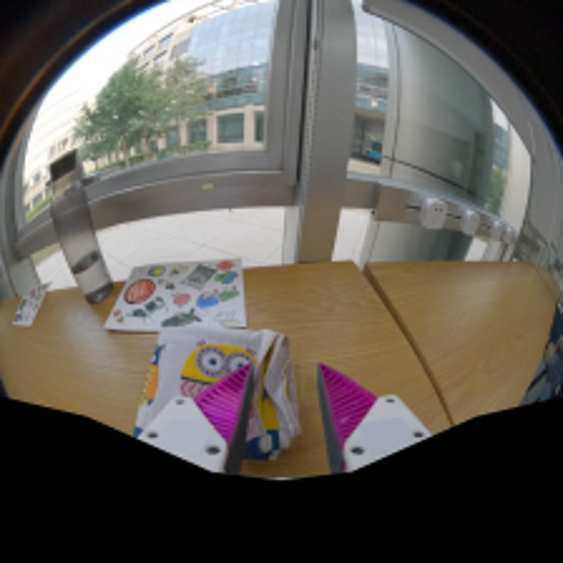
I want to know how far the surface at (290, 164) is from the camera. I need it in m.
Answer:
0.339 m.
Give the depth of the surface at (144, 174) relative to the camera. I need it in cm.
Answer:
31.5 cm.
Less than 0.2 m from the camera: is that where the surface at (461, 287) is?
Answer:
No.
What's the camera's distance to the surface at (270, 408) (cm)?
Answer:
16.4 cm.
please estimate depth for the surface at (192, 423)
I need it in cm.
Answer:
7.7 cm.
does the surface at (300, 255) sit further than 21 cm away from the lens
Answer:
Yes.
